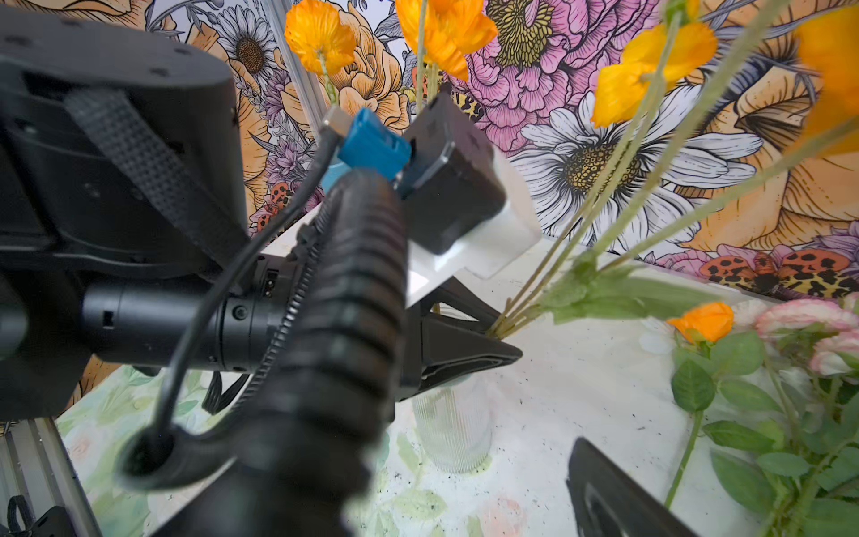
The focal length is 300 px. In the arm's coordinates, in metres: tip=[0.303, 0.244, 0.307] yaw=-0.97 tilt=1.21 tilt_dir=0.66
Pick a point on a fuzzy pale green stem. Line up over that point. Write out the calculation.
Fuzzy pale green stem: at (422, 57)
Where the gripper would land: (423, 451)
Gap right in the picture ~ 0.007 m
Gap up in the picture ~ 0.188 m
Picture right, in the arm's axes = (cos(yaw), sin(yaw)) = (cos(-0.97), sin(-0.97)) = (0.565, -0.825)
Picture up, in the arm's axes = (-sin(yaw), cos(yaw)) = (0.825, 0.565)
Move = gap right * picture right + gap up * picture up = 0.007 * (0.565, -0.825) + 0.188 * (0.825, 0.565) = (0.159, 0.100) m
Target = tip + move = (0.303, 0.244) + (0.159, 0.100) = (0.462, 0.344) m
Distance to move = sqrt(0.159**2 + 0.100**2) = 0.188 m
Lined up already (within 0.02 m)? 0.188 >= 0.02, so no
